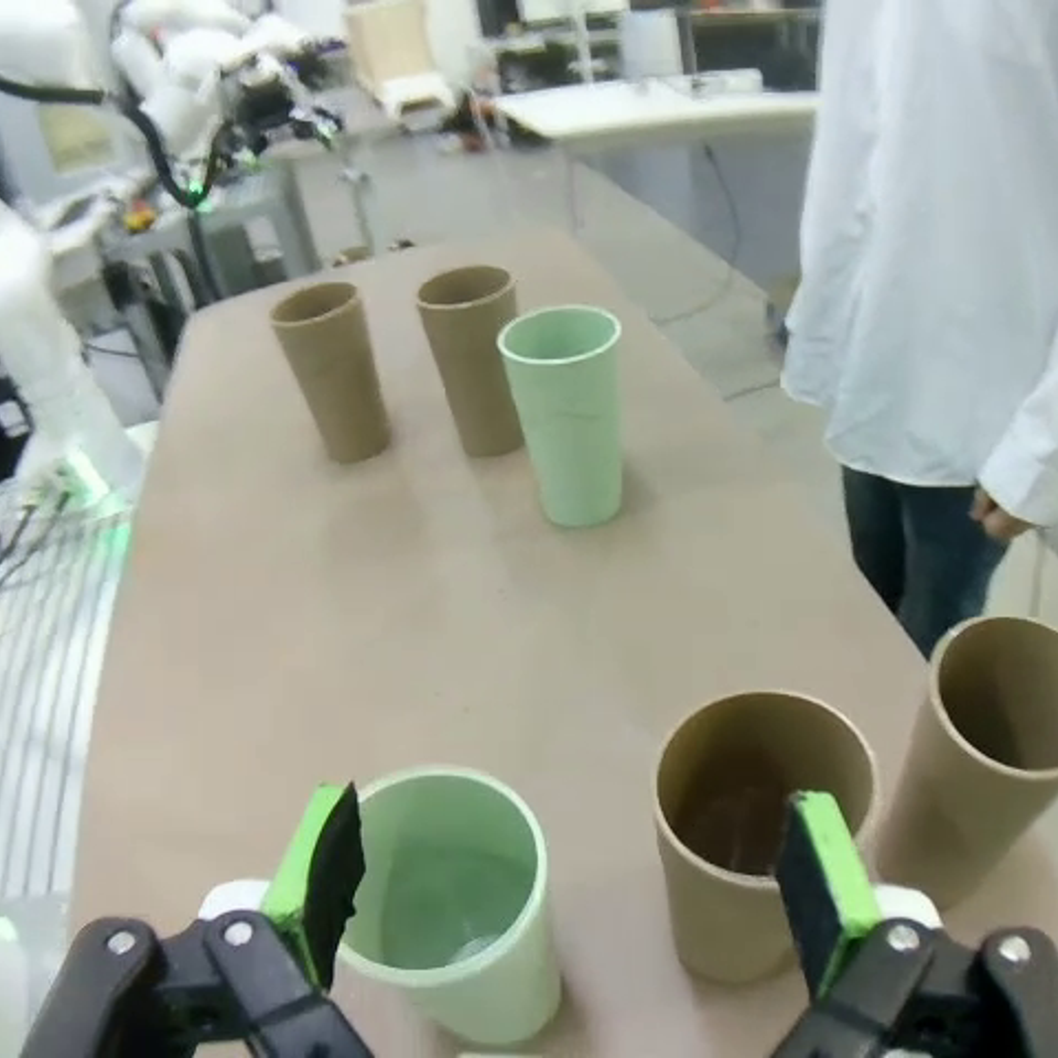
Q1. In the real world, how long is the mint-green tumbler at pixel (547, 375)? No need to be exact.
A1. Approx. 0.17 metres

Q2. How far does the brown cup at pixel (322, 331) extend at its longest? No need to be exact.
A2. Approx. 0.18 metres

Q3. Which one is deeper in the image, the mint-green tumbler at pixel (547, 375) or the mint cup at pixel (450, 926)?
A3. The mint-green tumbler

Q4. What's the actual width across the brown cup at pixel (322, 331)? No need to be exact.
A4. Approx. 0.07 metres

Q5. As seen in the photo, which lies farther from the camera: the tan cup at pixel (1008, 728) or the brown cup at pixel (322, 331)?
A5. The brown cup

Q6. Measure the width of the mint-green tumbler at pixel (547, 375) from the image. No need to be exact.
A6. Approx. 0.07 metres

